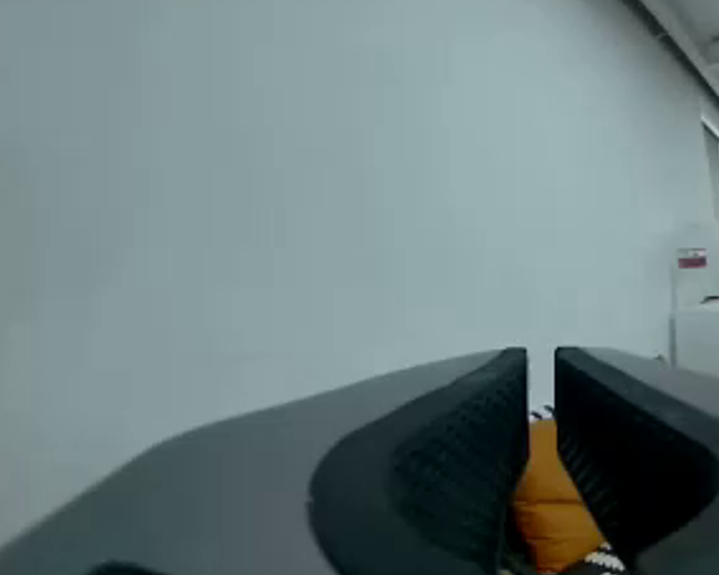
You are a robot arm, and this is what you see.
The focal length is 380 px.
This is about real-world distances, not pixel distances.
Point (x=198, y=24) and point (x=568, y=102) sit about 120.7 cm from each other.
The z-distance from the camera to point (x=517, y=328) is 106.2 cm.
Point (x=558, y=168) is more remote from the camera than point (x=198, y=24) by 47.6 cm.
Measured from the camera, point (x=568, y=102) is 114.9 cm away.
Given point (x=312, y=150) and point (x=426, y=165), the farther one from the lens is point (x=426, y=165).
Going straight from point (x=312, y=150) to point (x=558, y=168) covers 84.2 cm.
